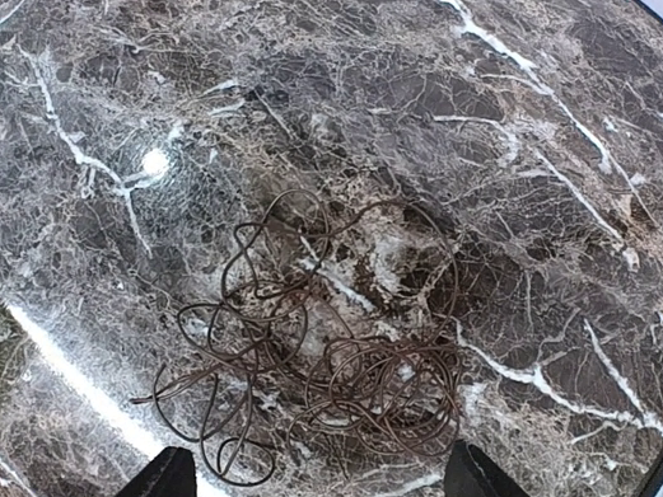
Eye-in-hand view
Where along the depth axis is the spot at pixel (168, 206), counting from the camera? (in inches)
Approx. 9.7 inches
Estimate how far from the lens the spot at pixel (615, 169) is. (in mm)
Approx. 248 millimetres
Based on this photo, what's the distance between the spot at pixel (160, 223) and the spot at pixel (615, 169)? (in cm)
Approx. 29.4 centimetres
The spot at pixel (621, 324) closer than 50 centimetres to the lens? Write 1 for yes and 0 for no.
1
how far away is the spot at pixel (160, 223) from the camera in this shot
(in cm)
Approx. 24.4 centimetres
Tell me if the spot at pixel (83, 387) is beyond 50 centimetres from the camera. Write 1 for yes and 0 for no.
0
